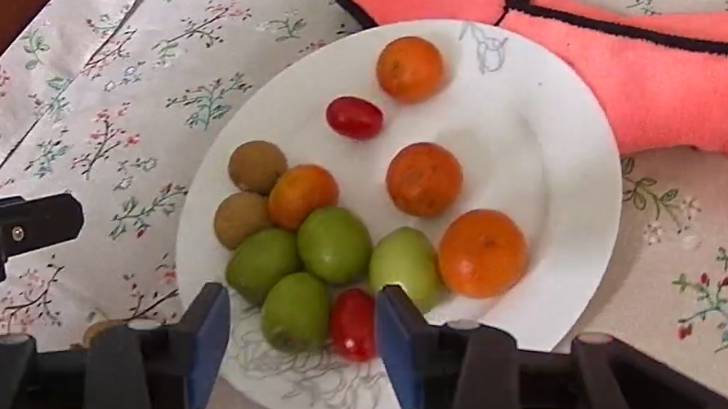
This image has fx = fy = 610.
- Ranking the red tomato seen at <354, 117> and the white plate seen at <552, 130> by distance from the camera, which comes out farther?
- the red tomato
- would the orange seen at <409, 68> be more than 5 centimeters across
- nope
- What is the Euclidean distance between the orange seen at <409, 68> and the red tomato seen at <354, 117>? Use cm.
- ~3.6 centimeters
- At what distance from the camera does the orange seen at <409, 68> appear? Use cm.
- ~27.5 centimeters
